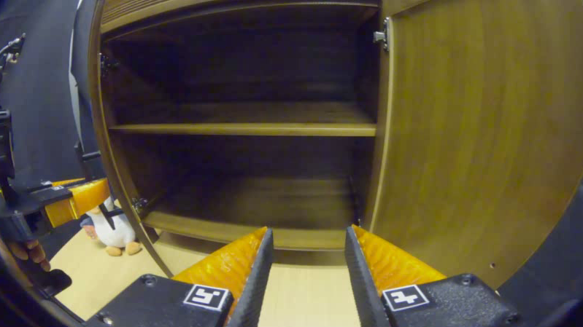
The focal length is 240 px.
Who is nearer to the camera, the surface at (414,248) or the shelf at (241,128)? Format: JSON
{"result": "surface at (414,248)"}
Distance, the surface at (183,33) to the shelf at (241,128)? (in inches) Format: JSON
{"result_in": 13.0}
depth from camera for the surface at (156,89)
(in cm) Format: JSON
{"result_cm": 52.5}
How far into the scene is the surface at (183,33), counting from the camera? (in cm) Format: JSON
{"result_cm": 41.8}
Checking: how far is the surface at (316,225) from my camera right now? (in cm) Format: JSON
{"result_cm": 55.7}
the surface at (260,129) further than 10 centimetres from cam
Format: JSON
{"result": true}
